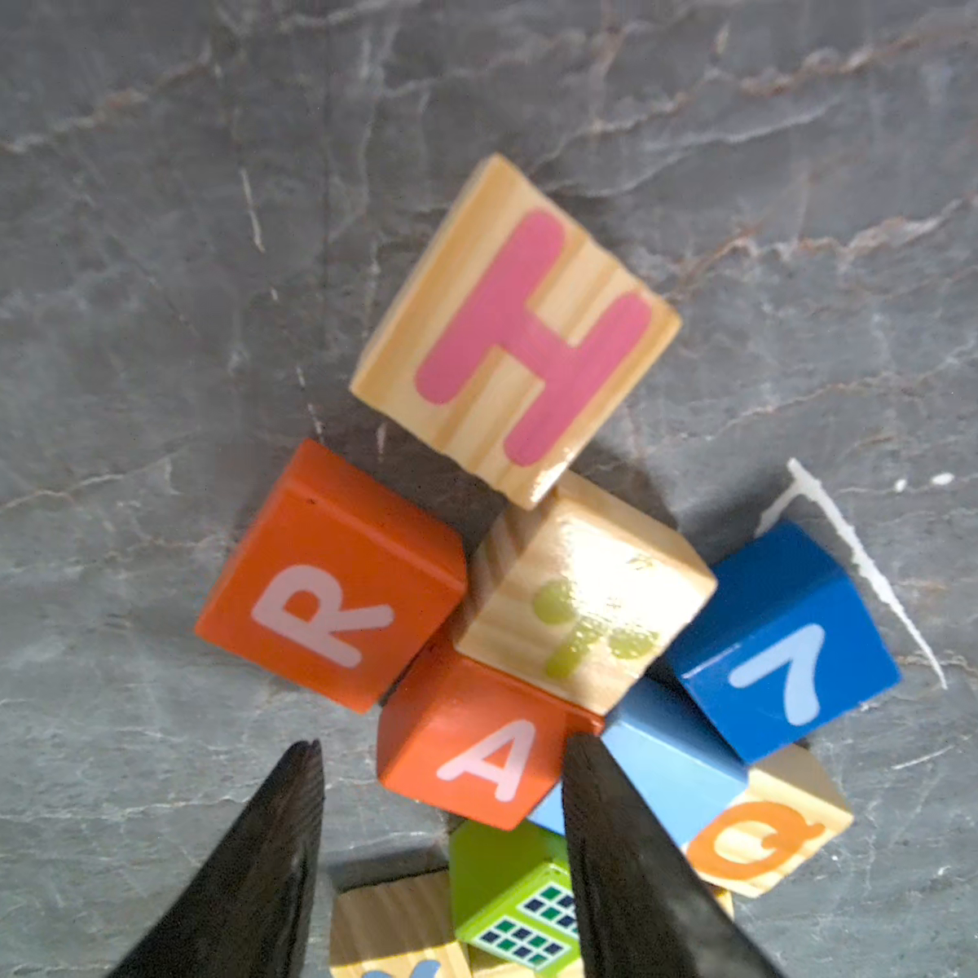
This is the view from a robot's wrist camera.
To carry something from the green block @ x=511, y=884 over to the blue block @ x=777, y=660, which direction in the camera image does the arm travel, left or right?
Right
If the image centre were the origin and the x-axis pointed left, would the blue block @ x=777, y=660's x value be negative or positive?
Negative
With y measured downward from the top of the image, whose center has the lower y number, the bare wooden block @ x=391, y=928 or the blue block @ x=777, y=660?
The blue block
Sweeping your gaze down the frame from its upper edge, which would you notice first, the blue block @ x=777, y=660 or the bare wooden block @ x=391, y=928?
The blue block
